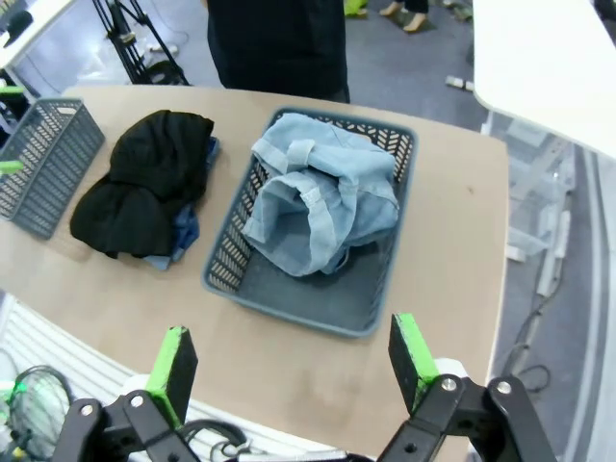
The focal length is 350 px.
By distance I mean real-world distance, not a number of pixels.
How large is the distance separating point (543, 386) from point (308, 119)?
145.4 cm

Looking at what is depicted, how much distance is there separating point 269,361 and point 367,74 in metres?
1.880

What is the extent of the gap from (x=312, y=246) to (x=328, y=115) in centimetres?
22.8

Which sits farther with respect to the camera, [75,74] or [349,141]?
[75,74]

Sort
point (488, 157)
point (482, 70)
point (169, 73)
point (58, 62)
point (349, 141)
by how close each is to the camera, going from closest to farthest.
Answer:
point (349, 141)
point (488, 157)
point (482, 70)
point (169, 73)
point (58, 62)

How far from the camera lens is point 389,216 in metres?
0.435

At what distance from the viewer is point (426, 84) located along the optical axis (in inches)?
72.91

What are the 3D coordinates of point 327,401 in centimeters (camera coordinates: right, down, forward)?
(2.8, 22.9, 46.0)

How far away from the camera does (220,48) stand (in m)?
0.721

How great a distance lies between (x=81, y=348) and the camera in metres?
0.653

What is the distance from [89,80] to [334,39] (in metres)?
2.258

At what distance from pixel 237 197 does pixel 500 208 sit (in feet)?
1.448

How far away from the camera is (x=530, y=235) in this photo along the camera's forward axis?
4.603 feet

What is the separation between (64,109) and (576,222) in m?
2.118

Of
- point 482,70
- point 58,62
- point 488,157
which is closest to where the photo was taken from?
point 488,157

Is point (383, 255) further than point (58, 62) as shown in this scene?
No

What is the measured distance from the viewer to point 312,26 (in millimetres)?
630

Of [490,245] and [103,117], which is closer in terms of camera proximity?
[490,245]

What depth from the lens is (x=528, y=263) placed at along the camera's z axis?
139.4cm

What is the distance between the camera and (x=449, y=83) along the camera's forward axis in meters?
1.828

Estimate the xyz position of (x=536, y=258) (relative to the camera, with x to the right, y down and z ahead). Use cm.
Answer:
(106.9, 8.7, 139.8)

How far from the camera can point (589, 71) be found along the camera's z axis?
69.9 cm

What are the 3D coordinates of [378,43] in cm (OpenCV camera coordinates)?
(46.5, -129.0, 202.8)
